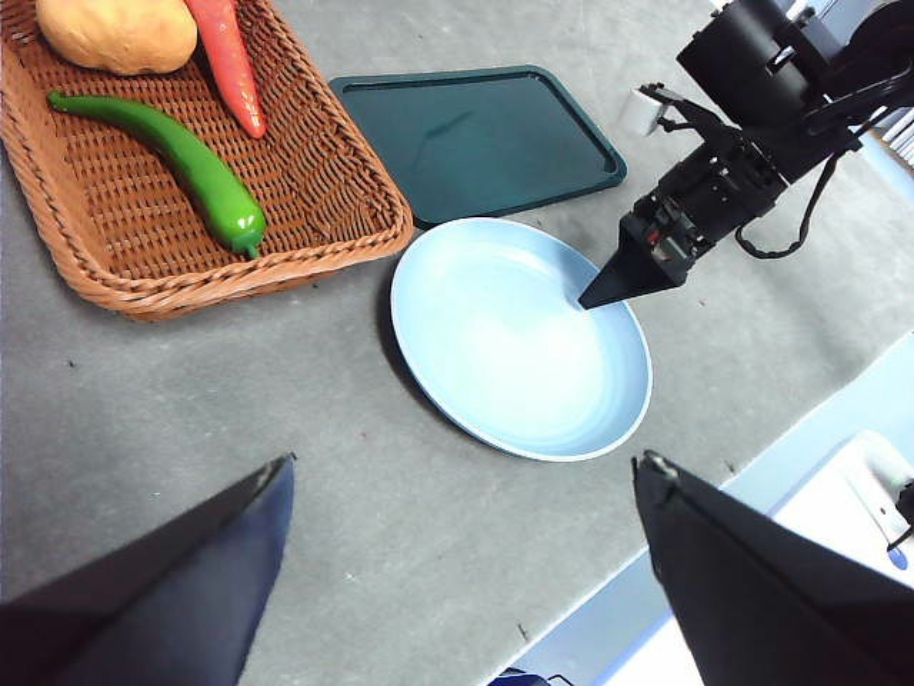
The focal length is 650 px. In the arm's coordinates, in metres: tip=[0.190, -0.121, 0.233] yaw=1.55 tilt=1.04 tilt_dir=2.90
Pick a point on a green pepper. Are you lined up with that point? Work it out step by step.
Green pepper: at (233, 215)
Going straight down, the gripper lands at: (297, 677)
Offset right in the image ≈ -0.080 m
Offset up in the image ≈ 0.229 m
Image right, in the arm's axes = (cos(yaw), sin(yaw)) = (cos(1.55), sin(1.55)) = (0.021, 1.000)
Image up, in the arm's axes = (-sin(yaw), cos(yaw)) = (-1.000, 0.021)
Move = offset right × image right + offset up × image up = -0.080 × (0.021, 1.000) + 0.229 × (-1.000, 0.021) = (-0.231, -0.075) m
New position = tip + move = (0.190, -0.121) + (-0.231, -0.075) = (-0.041, -0.196) m
Length of the move = √((-0.231)² + (-0.075)²) = 0.243 m
Lined up (within 0.02 m)? 0.243 ≥ 0.02, so no
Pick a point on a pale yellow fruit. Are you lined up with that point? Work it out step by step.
Pale yellow fruit: at (122, 36)
Going straight down, the gripper lands at: (297, 677)
Offset right in the image ≈ -0.170 m
Offset up in the image ≈ 0.338 m
Image right, in the arm's axes = (cos(yaw), sin(yaw)) = (cos(1.55), sin(1.55)) = (0.021, 1.000)
Image up, in the arm's axes = (-sin(yaw), cos(yaw)) = (-1.000, 0.021)
Move = offset right × image right + offset up × image up = -0.170 × (0.021, 1.000) + 0.338 × (-1.000, 0.021) = (-0.342, -0.163) m
New position = tip + move = (0.190, -0.121) + (-0.342, -0.163) = (-0.152, -0.284) m
Length of the move = √((-0.342)² + (-0.163)²) = 0.379 m
Lined up (within 0.02 m)? 0.379 ≥ 0.02, so no
